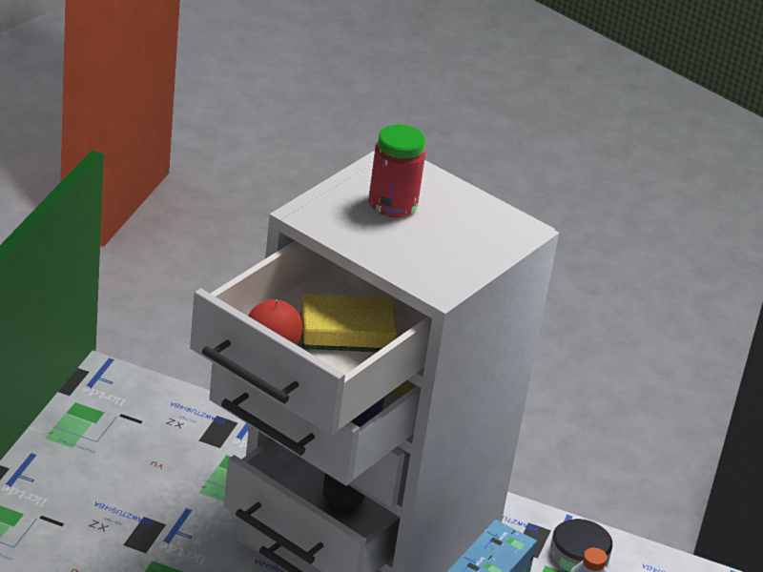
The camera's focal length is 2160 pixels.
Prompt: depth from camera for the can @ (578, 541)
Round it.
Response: ~3.0 meters

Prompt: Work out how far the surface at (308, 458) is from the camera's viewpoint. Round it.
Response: ~2.6 meters

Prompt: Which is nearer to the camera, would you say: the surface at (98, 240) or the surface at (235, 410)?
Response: the surface at (235, 410)

